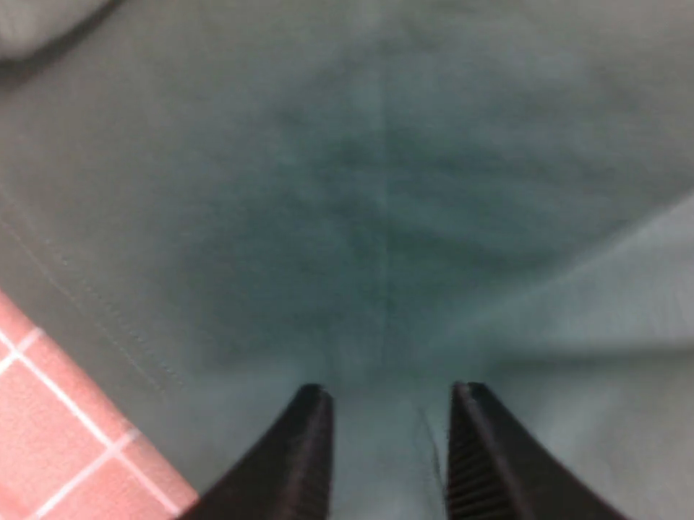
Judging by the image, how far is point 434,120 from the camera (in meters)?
0.155

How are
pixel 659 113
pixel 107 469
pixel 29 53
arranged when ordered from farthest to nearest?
pixel 107 469
pixel 29 53
pixel 659 113

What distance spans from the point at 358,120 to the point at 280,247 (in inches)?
1.51

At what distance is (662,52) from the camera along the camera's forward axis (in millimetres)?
145

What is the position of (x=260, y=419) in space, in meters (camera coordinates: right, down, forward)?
(-0.024, 0.045, 0.184)

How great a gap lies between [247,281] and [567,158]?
0.283ft

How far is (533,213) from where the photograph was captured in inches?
6.18

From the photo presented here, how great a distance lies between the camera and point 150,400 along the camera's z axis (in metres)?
0.188

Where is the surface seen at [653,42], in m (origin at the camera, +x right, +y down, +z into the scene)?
(0.069, -0.049, 0.145)

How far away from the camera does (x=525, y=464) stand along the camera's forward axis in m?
0.085

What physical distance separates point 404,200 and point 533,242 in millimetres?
33

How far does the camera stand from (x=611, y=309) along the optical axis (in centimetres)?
15.9

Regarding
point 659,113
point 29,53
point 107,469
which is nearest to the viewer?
point 659,113

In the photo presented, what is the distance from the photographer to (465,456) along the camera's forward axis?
10.2 cm

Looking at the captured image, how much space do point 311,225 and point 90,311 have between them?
0.068 metres

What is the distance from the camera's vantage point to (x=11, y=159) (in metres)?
0.177

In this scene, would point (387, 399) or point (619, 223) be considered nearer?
point (619, 223)

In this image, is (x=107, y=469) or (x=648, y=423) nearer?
(x=648, y=423)

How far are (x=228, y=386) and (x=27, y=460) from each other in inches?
2.69

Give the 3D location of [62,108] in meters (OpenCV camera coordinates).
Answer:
(-0.072, -0.039, 0.171)

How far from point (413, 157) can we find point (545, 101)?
3.3 cm

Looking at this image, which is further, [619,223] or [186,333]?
[186,333]

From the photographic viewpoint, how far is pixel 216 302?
177mm
